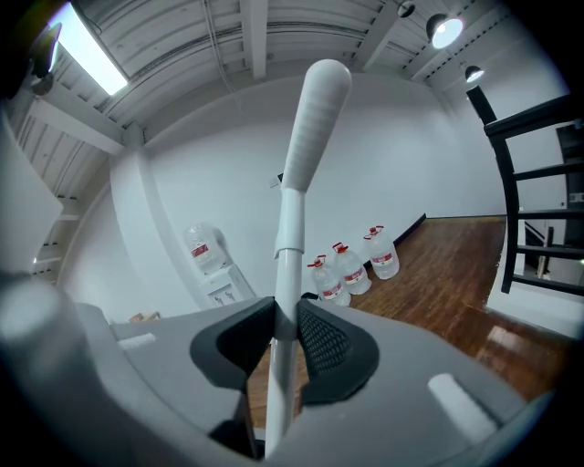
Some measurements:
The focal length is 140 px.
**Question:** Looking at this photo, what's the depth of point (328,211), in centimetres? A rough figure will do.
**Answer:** 141 cm

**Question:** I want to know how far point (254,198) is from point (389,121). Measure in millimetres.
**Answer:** 2307 mm

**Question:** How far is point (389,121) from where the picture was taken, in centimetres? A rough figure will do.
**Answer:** 148 cm

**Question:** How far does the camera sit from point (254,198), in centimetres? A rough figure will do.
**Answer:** 132 cm

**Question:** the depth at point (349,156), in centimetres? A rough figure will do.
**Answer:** 142 cm

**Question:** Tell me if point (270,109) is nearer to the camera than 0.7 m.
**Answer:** no

